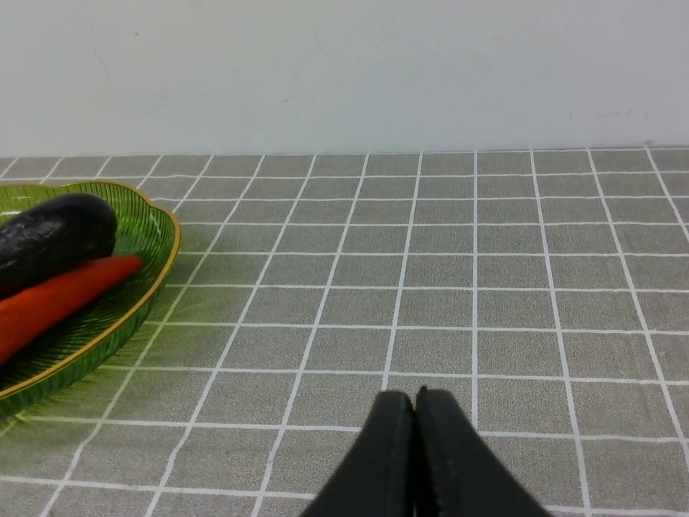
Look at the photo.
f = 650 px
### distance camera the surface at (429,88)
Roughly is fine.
I'd say 53 centimeters.

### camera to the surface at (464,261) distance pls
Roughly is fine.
Close to 42 centimeters.

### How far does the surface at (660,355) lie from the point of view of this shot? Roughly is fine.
The camera is 33 centimeters from the surface at (660,355).

